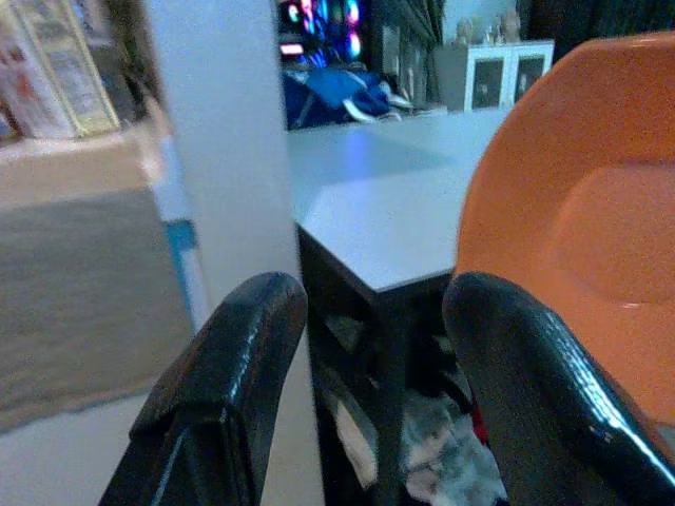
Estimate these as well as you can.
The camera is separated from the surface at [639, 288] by 0.294 meters.
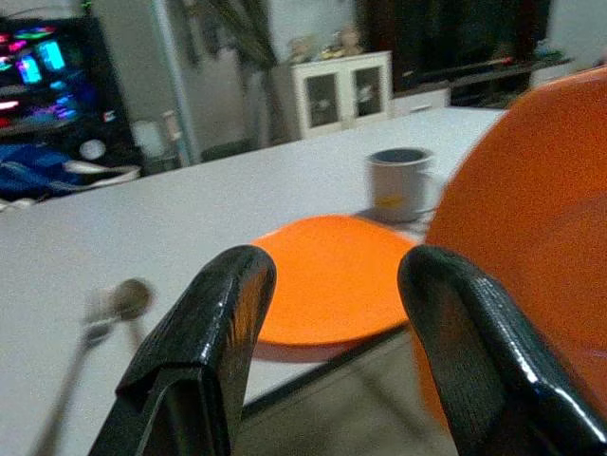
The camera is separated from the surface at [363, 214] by 0.513 meters.
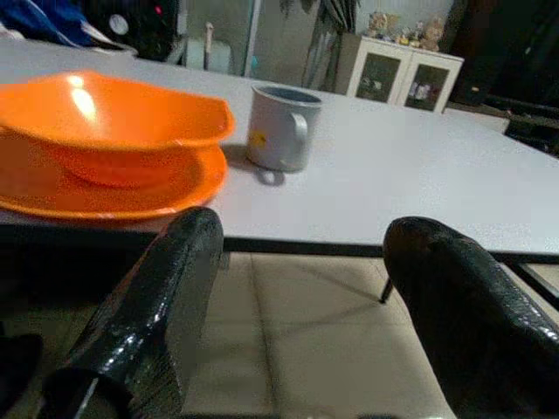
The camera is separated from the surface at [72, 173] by 0.281 meters.
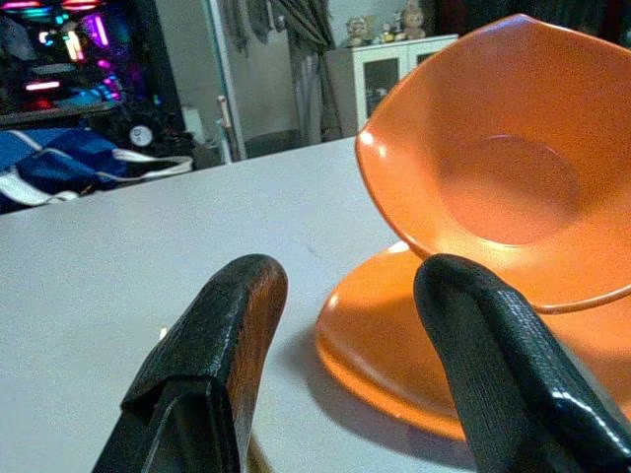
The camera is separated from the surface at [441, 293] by 0.090 meters.
